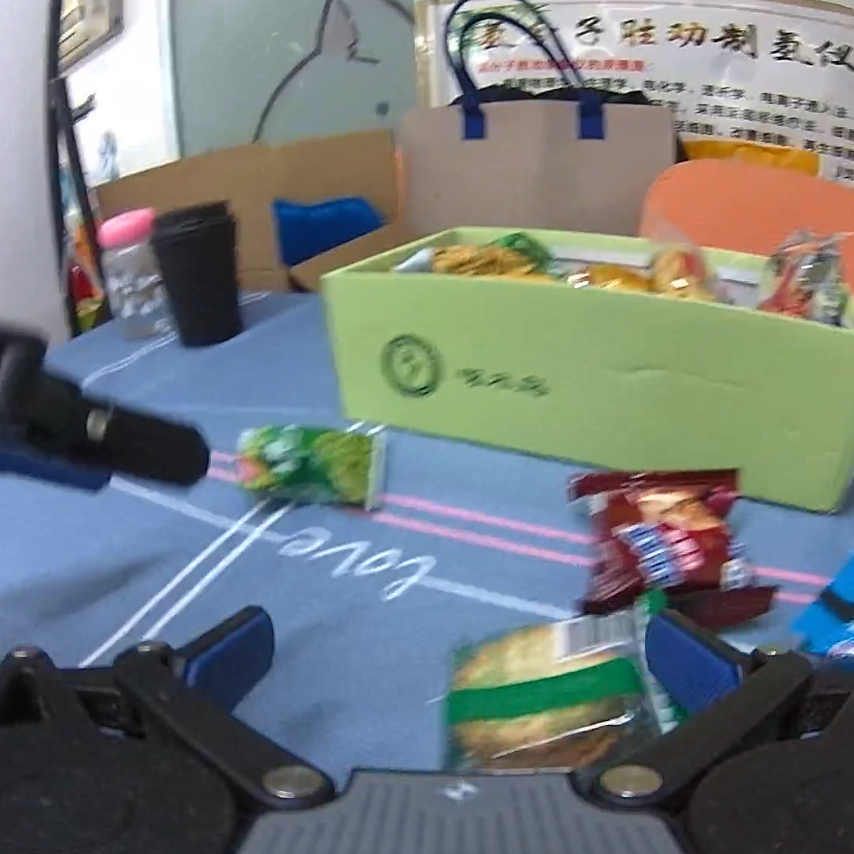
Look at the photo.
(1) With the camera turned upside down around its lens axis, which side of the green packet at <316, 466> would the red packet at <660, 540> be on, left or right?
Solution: left
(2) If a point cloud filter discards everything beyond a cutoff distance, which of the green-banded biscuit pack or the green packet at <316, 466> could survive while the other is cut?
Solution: the green-banded biscuit pack
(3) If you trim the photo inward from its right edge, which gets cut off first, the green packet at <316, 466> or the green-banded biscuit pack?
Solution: the green-banded biscuit pack
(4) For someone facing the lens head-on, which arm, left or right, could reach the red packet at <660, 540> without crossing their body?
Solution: left
